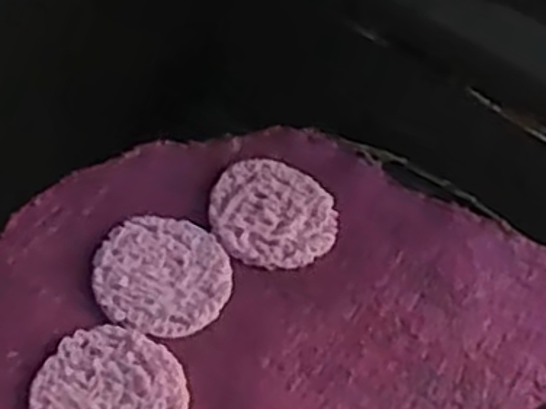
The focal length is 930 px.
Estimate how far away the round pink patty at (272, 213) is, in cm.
58.1
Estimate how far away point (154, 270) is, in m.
0.54
